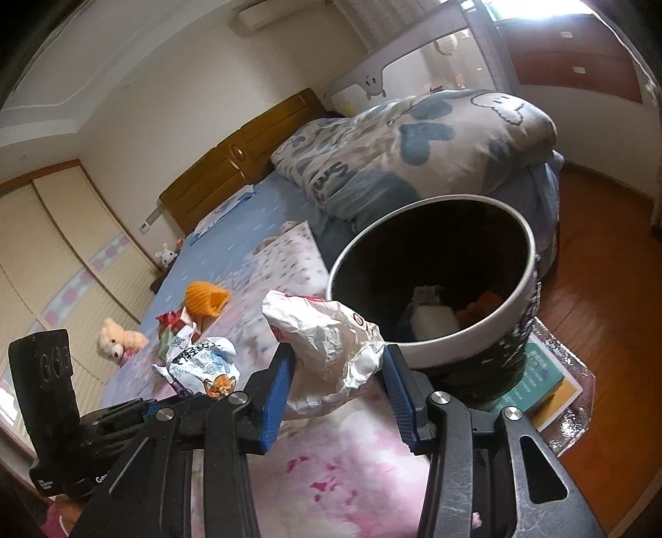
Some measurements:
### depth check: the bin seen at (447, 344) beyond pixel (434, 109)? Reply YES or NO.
NO

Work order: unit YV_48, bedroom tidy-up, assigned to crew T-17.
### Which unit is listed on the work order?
The work order lists unit YV_48.

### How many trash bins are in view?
There is one trash bin in view.

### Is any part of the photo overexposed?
Yes, the window area at the top right is washed out to bright white.

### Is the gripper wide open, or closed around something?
It is partly closed, with its jaws on either side of a crumpled white wrapper.

